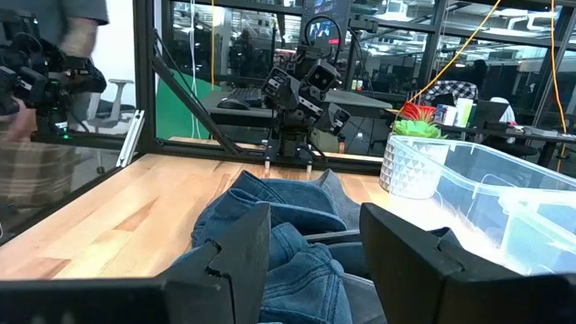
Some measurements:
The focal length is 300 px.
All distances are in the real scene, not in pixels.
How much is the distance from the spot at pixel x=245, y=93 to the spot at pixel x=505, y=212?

1247 mm.

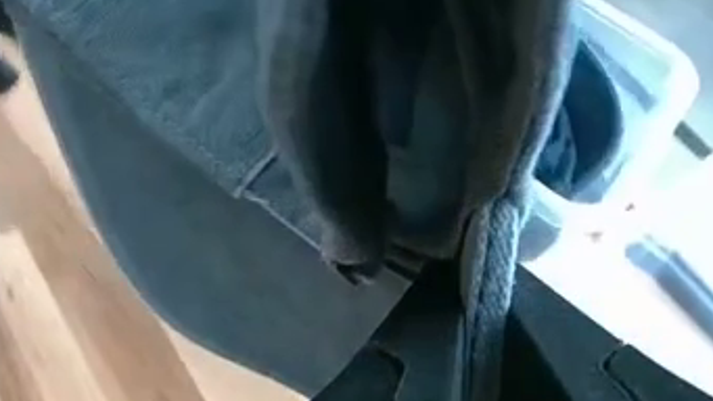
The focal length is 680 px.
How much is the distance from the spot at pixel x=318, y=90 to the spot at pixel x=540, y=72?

31 mm.

